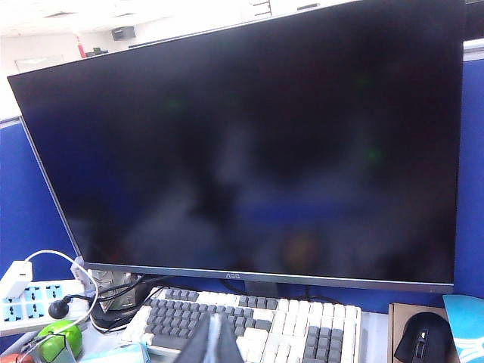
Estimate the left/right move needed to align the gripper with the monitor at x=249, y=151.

Right by 0.006 m

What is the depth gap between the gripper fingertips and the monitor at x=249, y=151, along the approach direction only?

0.341 m

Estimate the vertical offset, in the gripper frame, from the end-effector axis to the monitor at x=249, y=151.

Down by 0.121 m

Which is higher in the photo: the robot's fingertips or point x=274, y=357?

The robot's fingertips

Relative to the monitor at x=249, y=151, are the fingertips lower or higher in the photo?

Lower

